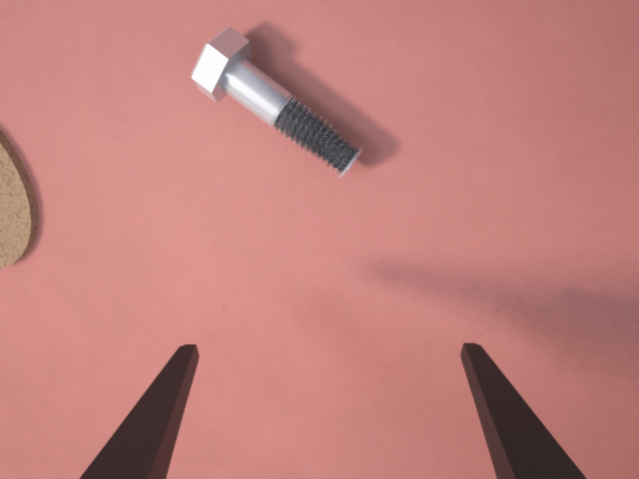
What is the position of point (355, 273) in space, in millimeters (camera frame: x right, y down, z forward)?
(14, 13, 158)

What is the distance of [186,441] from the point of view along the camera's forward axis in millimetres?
228

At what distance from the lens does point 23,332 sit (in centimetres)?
21.9

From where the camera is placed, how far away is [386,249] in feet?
0.496

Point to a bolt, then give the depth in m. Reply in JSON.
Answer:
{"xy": [267, 99], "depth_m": 0.122}

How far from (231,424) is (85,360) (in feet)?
0.272

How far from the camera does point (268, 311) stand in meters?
0.176

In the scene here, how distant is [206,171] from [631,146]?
135 millimetres

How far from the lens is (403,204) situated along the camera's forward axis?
14.2cm

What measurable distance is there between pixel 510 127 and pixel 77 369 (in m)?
0.233

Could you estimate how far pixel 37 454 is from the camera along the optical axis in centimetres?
27.0

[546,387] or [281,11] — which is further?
[546,387]

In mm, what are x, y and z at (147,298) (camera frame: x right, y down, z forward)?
(-78, 27, 188)

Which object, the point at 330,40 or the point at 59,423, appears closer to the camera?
the point at 330,40

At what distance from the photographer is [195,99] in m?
0.143

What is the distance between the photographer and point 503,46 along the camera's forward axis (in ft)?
0.381

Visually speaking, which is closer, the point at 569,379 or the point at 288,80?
the point at 288,80

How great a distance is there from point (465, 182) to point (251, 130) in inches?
2.89
